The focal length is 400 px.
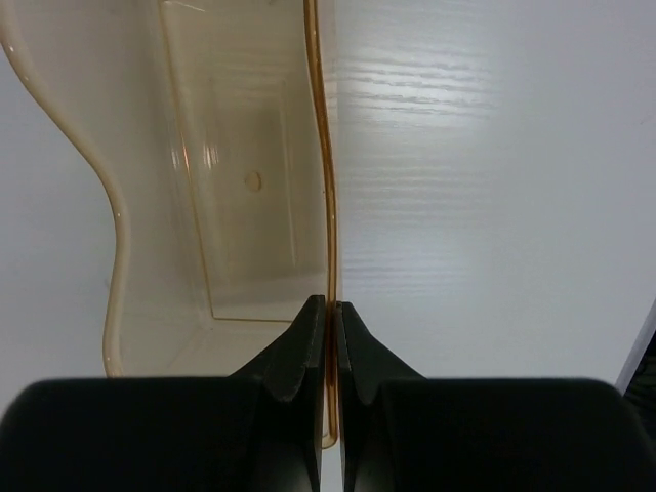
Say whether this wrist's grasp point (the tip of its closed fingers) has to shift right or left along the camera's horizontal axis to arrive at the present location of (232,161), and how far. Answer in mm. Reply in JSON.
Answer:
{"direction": "left", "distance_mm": 44}

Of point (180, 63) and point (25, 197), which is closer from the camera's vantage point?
point (180, 63)

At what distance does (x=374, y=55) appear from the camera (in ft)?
0.563

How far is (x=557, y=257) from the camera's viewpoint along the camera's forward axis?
22.3 centimetres

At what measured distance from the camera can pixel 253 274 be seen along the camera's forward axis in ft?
0.675

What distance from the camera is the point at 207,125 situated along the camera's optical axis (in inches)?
6.90

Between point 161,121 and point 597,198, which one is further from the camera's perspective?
point 597,198

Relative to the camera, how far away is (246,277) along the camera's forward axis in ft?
0.676

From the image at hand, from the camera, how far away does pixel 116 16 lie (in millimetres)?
149

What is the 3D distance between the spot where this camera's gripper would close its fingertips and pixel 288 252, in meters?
0.061

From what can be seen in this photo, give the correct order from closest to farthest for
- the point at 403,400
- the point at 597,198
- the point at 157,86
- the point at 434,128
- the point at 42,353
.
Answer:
1. the point at 403,400
2. the point at 157,86
3. the point at 434,128
4. the point at 597,198
5. the point at 42,353

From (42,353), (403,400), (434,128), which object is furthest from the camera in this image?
(42,353)

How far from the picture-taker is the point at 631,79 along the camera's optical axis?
183mm

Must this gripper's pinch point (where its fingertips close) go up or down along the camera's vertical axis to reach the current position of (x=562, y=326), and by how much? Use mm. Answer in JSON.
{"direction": "down", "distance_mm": 25}

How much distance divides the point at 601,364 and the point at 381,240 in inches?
6.95

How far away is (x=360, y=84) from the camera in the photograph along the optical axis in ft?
0.579

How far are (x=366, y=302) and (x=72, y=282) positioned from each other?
158 millimetres

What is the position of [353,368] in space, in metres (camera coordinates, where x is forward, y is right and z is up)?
(0.082, 0.004, -0.024)

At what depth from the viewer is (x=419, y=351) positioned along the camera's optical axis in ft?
0.808

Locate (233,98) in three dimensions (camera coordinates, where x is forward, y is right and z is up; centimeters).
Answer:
(17.2, -4.4, 6.5)

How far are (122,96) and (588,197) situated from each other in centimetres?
22.4

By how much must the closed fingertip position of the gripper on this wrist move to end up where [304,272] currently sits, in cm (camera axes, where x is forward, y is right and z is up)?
(5.8, -1.3, 1.1)

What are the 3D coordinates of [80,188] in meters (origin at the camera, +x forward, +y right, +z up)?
(0.189, -0.121, 0.030)

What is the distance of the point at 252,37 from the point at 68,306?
0.562ft

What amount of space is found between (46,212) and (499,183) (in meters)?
0.223

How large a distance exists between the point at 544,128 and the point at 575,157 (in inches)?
0.93
